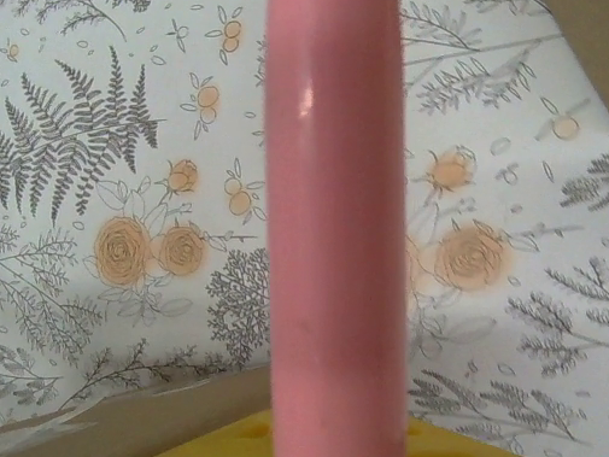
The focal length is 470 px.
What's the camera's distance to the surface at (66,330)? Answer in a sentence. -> The distance between the camera and the surface at (66,330) comes out to 28.2 centimetres.
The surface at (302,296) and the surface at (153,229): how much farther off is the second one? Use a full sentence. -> Behind the surface at (302,296), at a greater camera distance, sits the surface at (153,229), by 21.9 centimetres.
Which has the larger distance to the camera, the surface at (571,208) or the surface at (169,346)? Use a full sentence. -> Between the surface at (571,208) and the surface at (169,346), the one lying at greater depth is the surface at (169,346).
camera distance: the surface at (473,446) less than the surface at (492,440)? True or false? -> true
